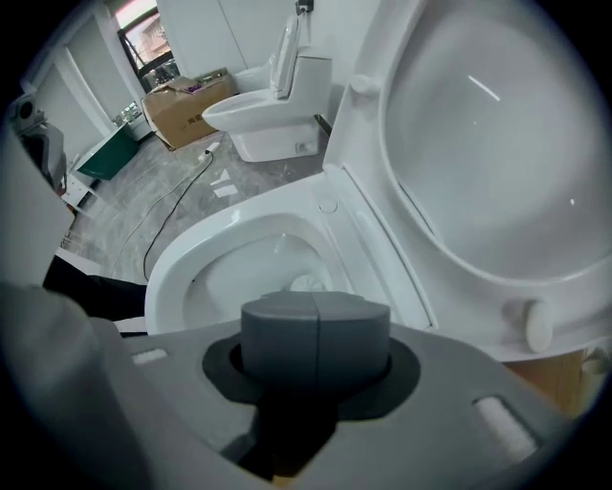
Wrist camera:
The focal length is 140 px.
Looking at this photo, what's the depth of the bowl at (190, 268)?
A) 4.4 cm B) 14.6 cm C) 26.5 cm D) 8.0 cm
C
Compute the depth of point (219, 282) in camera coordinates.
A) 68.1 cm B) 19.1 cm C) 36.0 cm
C
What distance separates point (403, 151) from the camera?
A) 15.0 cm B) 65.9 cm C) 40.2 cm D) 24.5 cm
A
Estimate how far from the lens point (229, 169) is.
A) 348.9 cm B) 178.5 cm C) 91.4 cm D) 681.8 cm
C
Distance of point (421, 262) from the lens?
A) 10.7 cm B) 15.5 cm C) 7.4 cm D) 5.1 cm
B
